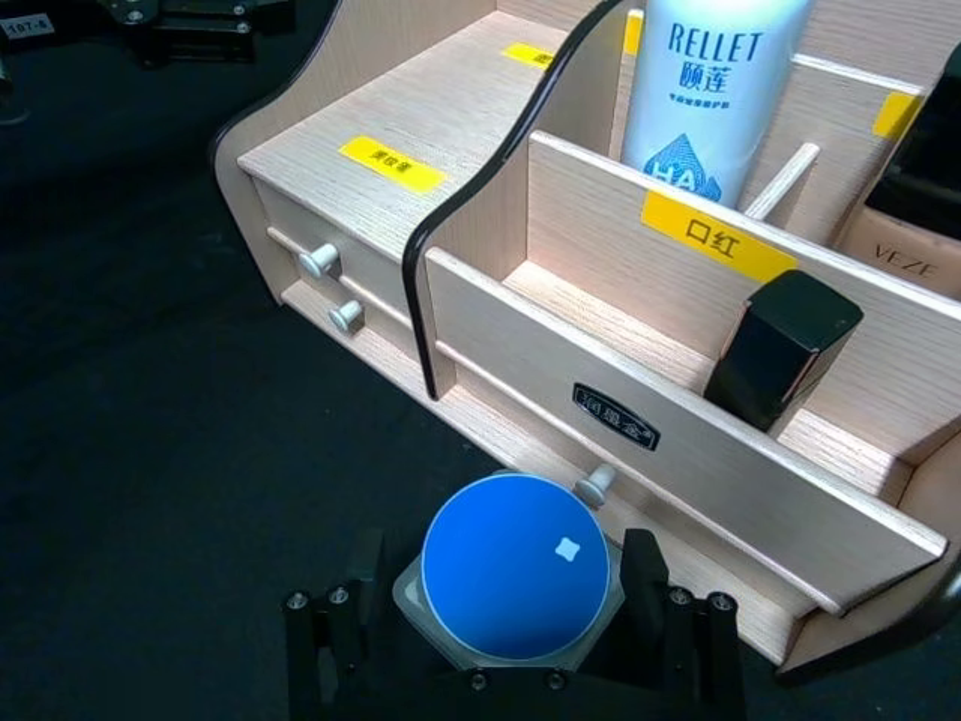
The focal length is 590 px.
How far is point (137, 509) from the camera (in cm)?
24.3
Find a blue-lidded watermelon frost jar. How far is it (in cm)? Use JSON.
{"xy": [515, 568], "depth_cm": 16.8}
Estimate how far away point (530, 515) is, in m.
0.18
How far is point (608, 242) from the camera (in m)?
0.21
